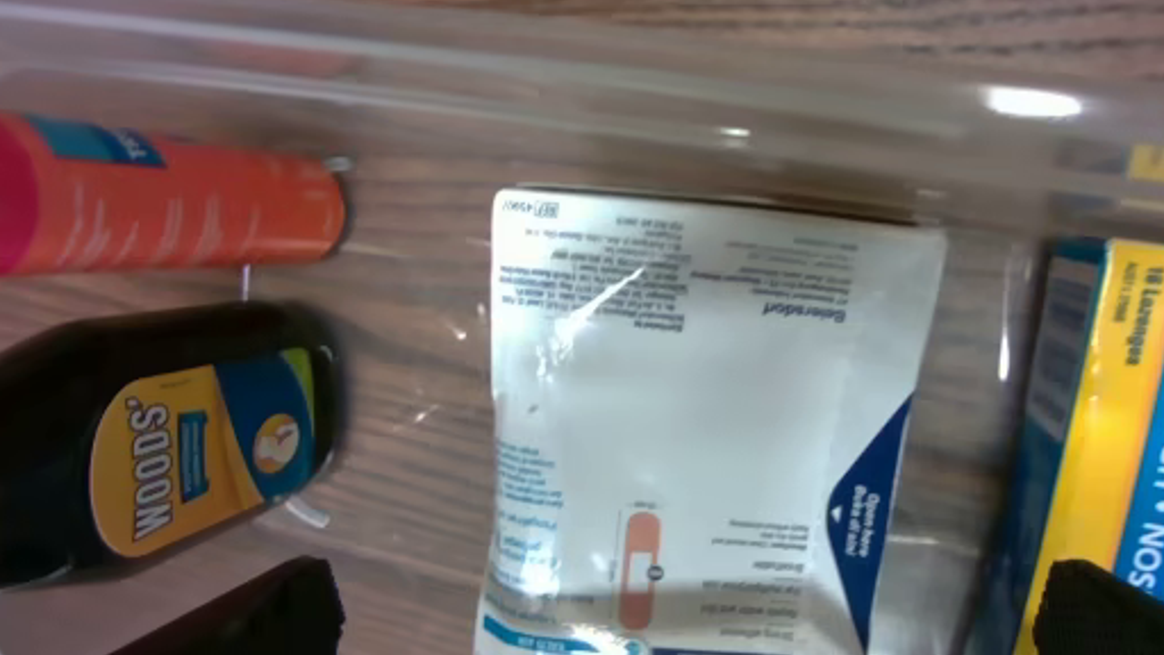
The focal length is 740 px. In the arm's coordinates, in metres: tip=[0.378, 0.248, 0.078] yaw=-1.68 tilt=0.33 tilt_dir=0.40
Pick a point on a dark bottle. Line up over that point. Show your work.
Dark bottle: at (151, 419)
Going straight down, the gripper lands at: (716, 489)
Gap right in the picture ≈ -0.111 m
Gap up in the picture ≈ 0.011 m
Picture right, in the arm's axes = (cos(yaw), sin(yaw)) = (cos(-1.68), sin(-1.68)) = (-0.109, -0.994)
Picture up, in the arm's axes = (-sin(yaw), cos(yaw)) = (0.994, -0.109)
Move = gap right · picture right + gap up · picture up = -0.111 · (-0.109, -0.994) + 0.011 · (0.994, -0.109) = (0.023, 0.109) m
Goal = tip + move = (0.378, 0.248) + (0.023, 0.109) = (0.401, 0.357) m
Distance to move = √(0.023² + 0.109²) = 0.111 m
Already lined up (within 0.02 m)? 0.111 ≥ 0.02, so no
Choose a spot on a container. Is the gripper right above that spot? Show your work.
Container: at (460, 105)
Going straight down, the gripper lands at: (716, 489)
Gap right in the picture ≈ -0.070 m
Gap up in the picture ≈ 0.078 m
Picture right, in the arm's axes = (cos(yaw), sin(yaw)) = (cos(-1.68), sin(-1.68)) = (-0.109, -0.994)
Picture up, in the arm's axes = (-sin(yaw), cos(yaw)) = (0.994, -0.109)
Move = gap right · picture right + gap up · picture up = -0.070 · (-0.109, -0.994) + 0.078 · (0.994, -0.109) = (0.085, 0.061) m
Goal = tip + move = (0.378, 0.248) + (0.085, 0.061) = (0.463, 0.309) m
Distance to move = √(0.085² + 0.061²) = 0.105 m
Lined up (within 0.02 m)? 0.105 ≥ 0.02, so no
